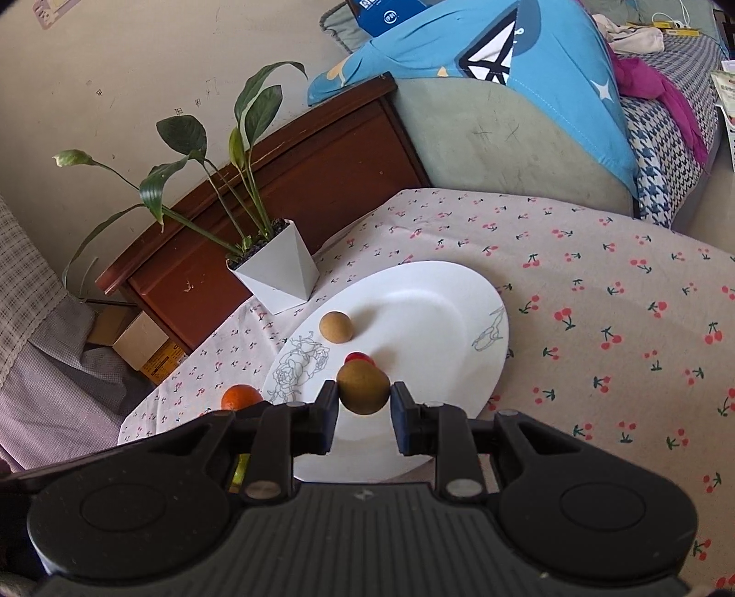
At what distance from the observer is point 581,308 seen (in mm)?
197

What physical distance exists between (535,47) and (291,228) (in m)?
0.32

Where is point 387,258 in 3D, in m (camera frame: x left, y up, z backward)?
(-0.028, 0.057, -0.382)

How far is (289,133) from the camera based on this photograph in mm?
394

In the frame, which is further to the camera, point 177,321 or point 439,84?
point 177,321

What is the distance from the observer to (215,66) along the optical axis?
62.0cm

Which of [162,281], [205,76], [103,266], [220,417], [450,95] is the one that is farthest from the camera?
[103,266]

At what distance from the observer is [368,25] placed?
47.6cm

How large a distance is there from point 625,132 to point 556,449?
33.3 centimetres

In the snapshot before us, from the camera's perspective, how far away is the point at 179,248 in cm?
39.9

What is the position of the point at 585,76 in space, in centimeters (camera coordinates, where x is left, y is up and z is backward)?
(-20.1, 20.8, -20.4)

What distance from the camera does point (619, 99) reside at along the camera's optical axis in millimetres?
214

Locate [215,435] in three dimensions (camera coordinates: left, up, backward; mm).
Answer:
(36, -31, -75)

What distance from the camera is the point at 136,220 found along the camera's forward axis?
2.274 ft

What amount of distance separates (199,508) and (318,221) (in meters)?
0.46

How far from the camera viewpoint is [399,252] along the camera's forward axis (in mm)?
377

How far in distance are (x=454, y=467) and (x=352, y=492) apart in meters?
0.02

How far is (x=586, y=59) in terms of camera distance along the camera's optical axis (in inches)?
7.59

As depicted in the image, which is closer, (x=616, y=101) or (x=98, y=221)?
(x=616, y=101)

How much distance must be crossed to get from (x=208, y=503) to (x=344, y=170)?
0.47 metres

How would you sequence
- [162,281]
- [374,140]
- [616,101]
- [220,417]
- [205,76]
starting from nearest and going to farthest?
1. [220,417]
2. [616,101]
3. [162,281]
4. [374,140]
5. [205,76]

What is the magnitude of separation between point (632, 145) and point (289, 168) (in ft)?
1.37

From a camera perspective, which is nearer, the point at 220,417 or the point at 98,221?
the point at 220,417
